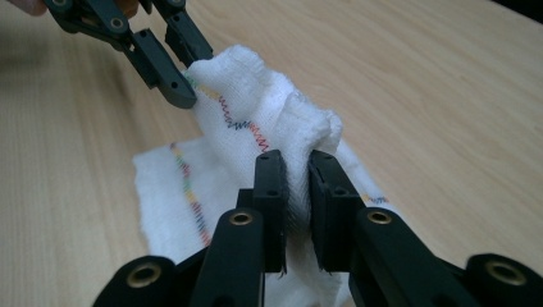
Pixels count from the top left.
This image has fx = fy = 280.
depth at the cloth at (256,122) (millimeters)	111
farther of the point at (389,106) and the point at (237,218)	point at (389,106)
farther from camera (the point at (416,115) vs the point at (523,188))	point at (416,115)
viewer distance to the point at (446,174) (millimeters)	204
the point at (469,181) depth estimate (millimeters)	202
